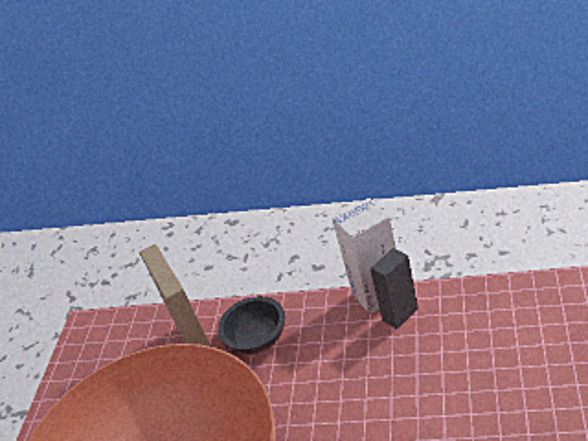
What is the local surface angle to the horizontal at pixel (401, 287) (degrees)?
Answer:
90
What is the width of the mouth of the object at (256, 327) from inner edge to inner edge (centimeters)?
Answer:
4.4
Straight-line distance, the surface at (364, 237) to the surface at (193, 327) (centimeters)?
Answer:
13.8
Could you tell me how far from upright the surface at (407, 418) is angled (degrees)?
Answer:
90
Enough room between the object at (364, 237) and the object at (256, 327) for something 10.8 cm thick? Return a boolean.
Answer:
False
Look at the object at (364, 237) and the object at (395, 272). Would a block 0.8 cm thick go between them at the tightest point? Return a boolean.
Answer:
False
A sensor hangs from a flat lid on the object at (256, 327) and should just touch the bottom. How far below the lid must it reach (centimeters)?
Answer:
1.3
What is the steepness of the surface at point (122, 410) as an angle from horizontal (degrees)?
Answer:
54
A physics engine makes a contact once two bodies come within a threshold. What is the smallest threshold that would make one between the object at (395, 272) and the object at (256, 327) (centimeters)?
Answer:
7.3
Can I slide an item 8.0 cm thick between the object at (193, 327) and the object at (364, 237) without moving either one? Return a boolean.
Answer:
True
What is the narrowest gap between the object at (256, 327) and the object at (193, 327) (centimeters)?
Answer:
0.9
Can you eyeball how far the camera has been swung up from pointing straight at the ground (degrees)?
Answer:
51
